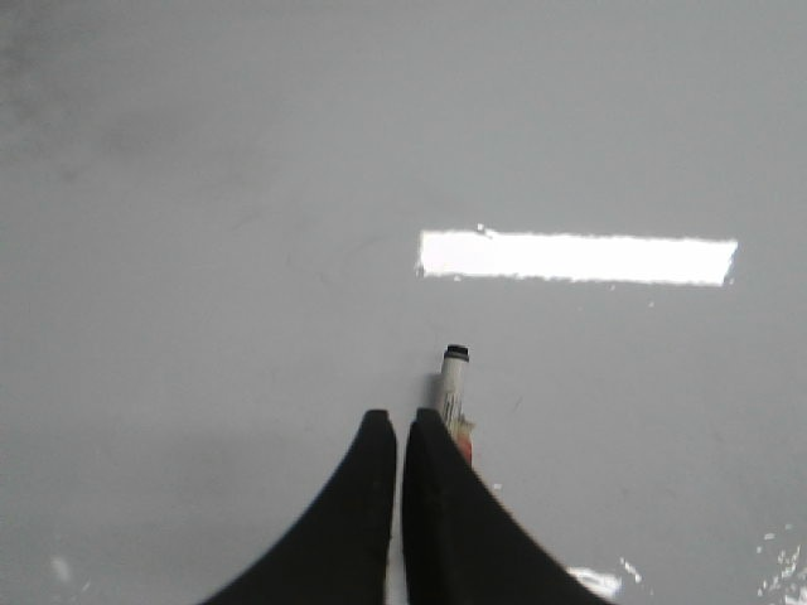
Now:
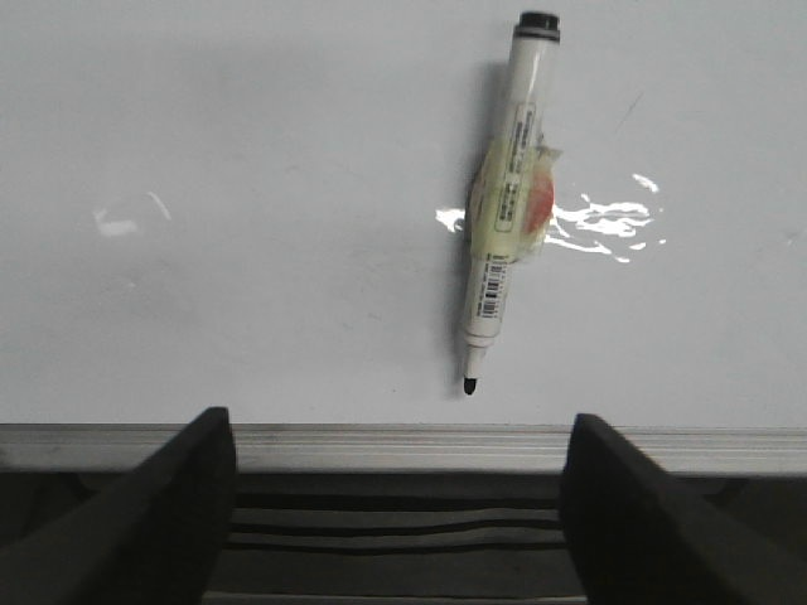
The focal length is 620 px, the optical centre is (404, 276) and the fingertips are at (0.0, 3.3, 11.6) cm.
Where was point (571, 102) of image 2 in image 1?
[480, 398]
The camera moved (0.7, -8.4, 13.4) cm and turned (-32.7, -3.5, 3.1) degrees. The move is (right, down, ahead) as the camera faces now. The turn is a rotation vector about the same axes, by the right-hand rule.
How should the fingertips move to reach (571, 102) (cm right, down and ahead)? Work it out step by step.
Same point in image 1: (480, 398)
Lens distortion: small
Corrected for the turn = (480, 398) rotated by (32.7, 3.5, -3.1) degrees = (522, 24)
Parallax in y = 24 - 102 = -78 px
Pixels from centre = 24 - 276 = -252 px
Depth = (focal length * move down - pixels from centre * move ahead) / parallax = (620 * (-8.4) - (-252) * 13.4) / (-78) = (-5208 - (-3376.8)) / (-78) = -1831.2 / (-78) = 23.5 cm
Right of the camera = (x - centre x) * depth / focal length = (571 - 404) * 23.5 / 620 = 6.3 cm
Down from the camera = (y - centre y) * depth / focal length = (102 - 276) * 23.5 / 620 = -6.6 cm
Offset = (right, down, depth) - fingertips = (6.3, -6.6, 23.5) - (0.0, 3.3, 11.6) = (6.3, -9.9, 11.9) cm
Between the fingers? no
